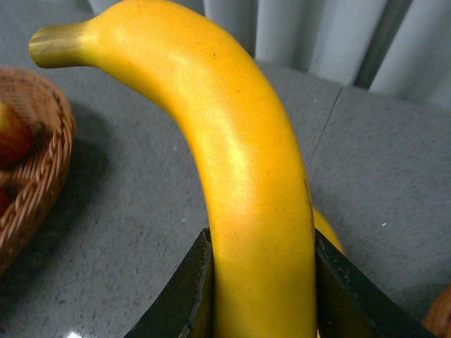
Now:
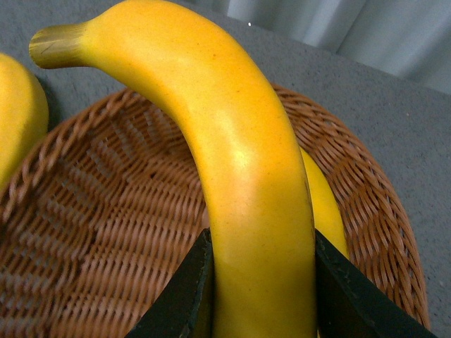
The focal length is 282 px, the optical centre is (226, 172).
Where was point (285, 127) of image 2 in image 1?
moved
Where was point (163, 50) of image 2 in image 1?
moved
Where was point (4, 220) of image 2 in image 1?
out of view
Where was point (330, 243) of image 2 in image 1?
on the gripper
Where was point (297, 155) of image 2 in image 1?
moved
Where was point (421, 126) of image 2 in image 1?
out of view
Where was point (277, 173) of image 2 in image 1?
moved
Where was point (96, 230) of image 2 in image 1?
out of view
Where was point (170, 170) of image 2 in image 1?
out of view
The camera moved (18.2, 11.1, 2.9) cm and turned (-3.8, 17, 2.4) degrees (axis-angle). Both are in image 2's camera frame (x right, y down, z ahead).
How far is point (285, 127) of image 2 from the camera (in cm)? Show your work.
Match in image 1: it moved, so can't triangulate
Estimated depth ≈ 8.3 cm
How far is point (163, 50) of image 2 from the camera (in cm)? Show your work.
Match in image 1: it moved, so can't triangulate
Estimated depth ≈ 8.3 cm
